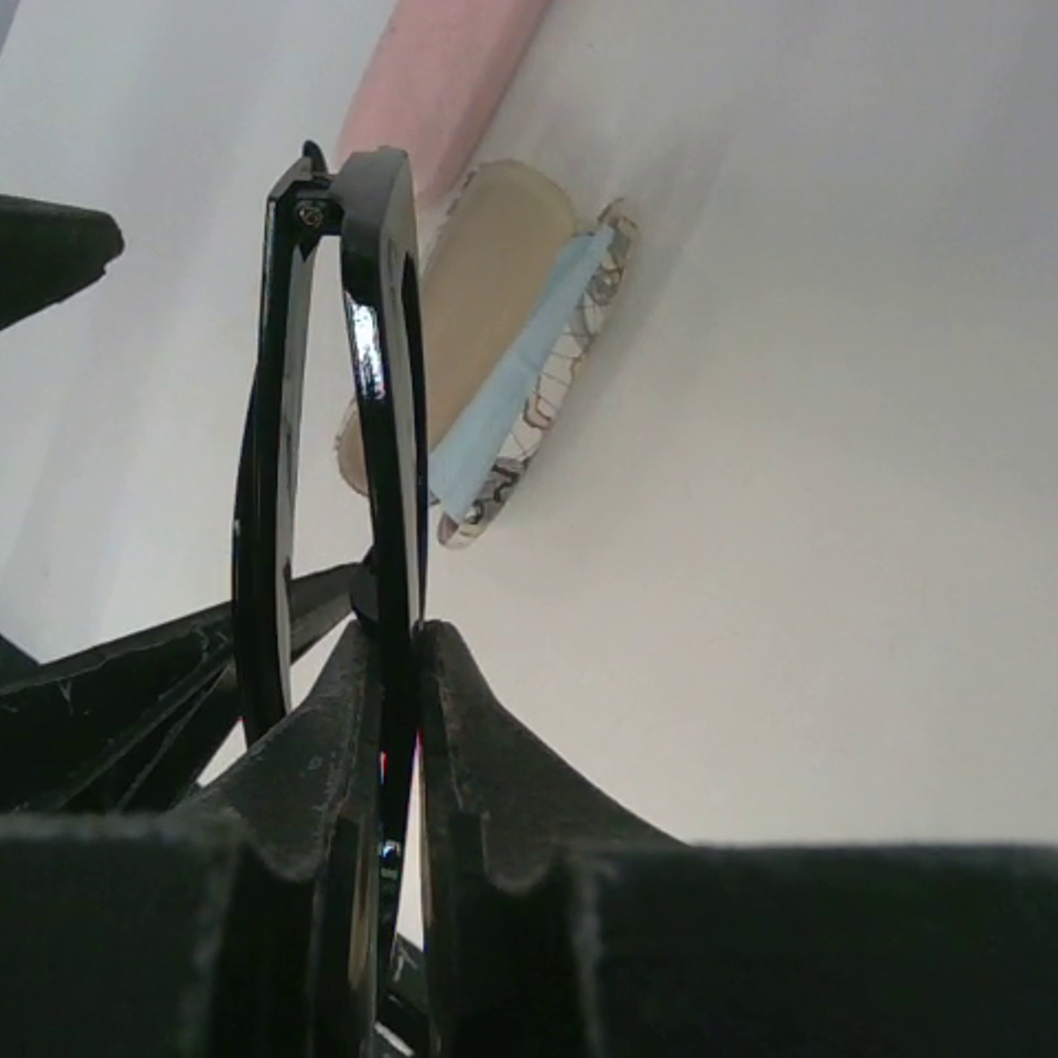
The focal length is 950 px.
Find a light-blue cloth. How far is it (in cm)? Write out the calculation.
Position in the image: (466, 450)
Edges: (440, 501), (584, 235)
Span in the image = sqrt((584 - 440)^2 + (501 - 235)^2) = 302 px
True span: about 13.2 cm
Depth = focal length * true span / span in the image = 950 * 13.2 / 302 = 41.5 cm
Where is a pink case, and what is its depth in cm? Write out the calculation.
Position in the image: (455, 42)
Edges: (376, 46), (496, 107)
Span in the image = sqrt((496 - 376)^2 + (107 - 46)^2) = 135 px
True span: about 6.5 cm
Depth = focal length * true span / span in the image = 950 * 6.5 / 135 = 45.7 cm
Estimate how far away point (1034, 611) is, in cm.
32.5
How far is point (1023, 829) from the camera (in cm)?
31.9
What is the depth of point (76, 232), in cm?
19.1
